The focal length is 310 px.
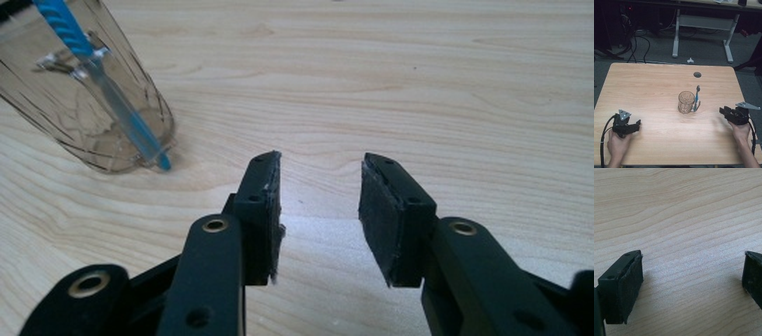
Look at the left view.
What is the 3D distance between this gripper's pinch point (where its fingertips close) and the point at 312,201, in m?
0.059

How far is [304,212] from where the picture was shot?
167 millimetres

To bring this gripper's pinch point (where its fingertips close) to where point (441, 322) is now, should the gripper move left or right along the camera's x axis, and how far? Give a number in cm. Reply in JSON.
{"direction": "right", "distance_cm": 2.2}

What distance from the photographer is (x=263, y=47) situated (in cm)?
28.2

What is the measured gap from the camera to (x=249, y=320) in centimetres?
13.8

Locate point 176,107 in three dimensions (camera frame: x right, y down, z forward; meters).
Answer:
(-0.099, -0.051, 0.253)

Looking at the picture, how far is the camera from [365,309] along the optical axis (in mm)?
131

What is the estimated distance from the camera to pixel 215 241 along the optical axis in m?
0.066

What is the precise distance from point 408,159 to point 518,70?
0.347 ft

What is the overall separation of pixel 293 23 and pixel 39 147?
0.253 meters

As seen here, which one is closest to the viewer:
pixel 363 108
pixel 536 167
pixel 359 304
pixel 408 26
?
pixel 359 304

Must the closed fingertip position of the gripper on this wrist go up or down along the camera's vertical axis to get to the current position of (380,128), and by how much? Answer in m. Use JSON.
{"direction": "up", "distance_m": 0.032}

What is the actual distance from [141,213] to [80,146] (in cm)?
5.8

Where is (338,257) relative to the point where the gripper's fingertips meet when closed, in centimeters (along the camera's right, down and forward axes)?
(1.1, 3.7, 3.5)

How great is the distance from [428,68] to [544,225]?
0.426ft

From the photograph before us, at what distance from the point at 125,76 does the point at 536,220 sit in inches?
9.06

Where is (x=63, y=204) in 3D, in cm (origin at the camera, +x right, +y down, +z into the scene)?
(-16.0, 2.5, 20.8)

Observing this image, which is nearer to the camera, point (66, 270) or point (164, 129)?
point (66, 270)

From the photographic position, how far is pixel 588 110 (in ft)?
0.562

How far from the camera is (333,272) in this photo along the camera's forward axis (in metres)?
0.144

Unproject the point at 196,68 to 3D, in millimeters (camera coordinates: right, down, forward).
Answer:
(-93, -92, 282)

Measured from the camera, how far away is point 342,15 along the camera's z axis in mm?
292

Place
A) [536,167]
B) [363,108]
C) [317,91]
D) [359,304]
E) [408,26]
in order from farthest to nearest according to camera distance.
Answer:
[408,26] > [317,91] > [363,108] > [536,167] > [359,304]

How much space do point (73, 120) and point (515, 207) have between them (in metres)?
0.239

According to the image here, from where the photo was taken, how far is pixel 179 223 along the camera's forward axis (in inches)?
7.02

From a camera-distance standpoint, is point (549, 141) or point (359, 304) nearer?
point (359, 304)

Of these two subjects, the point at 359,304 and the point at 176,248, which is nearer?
the point at 359,304
